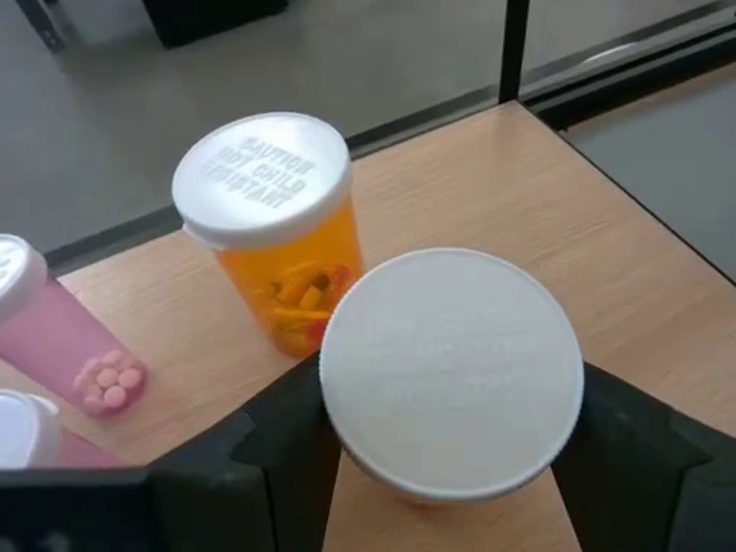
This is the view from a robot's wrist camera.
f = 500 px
Q1. Of the orange bottle located at x=262, y=201 and the white cap located at x=450, y=358, which lies nearer to the camera? Answer in JSON.
A1. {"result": "white cap"}

Q2. How wide should I open the fingers to get around the white cap located at x=450, y=358? Give it in centimetres. Answer in JSON.
A2. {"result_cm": 4}

Q3. What is the depth value of the thin black post located at x=515, y=23? Give it in centimetres. Answer in JSON.
A3. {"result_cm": 21}

